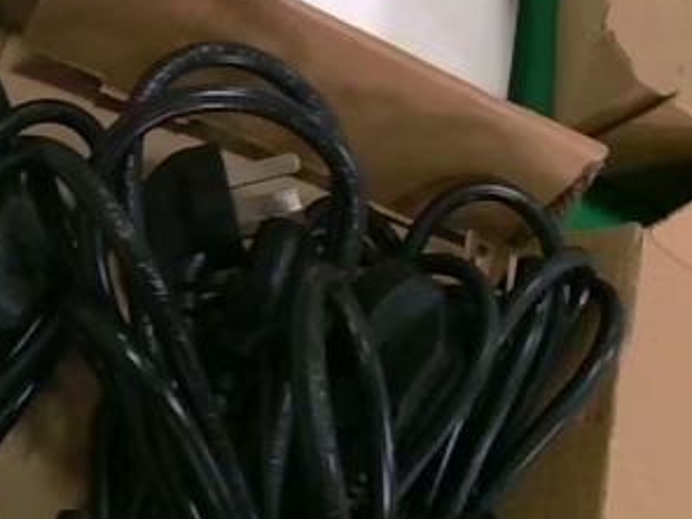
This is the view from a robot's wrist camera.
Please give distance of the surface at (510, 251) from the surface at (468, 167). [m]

0.038

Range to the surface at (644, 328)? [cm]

29.6

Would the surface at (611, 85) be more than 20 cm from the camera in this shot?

Yep.

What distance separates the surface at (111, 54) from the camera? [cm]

25.0

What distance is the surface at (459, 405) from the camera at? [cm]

24.2

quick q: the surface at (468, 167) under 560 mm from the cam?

Yep.

